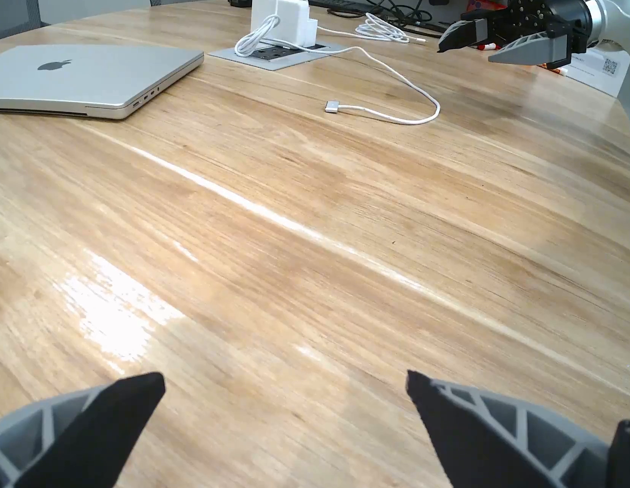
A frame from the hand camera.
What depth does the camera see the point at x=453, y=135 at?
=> about 0.400 m
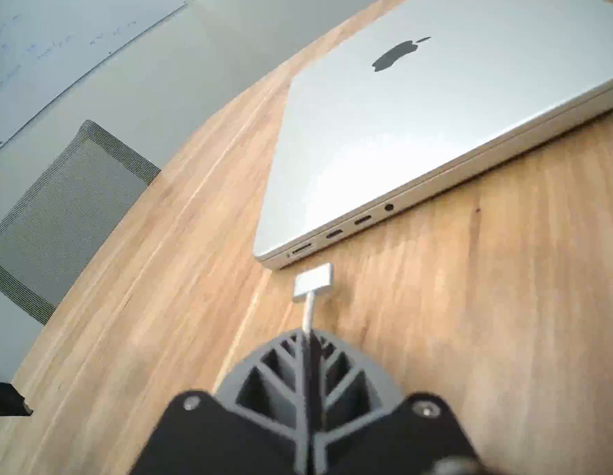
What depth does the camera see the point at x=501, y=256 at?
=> about 0.106 m
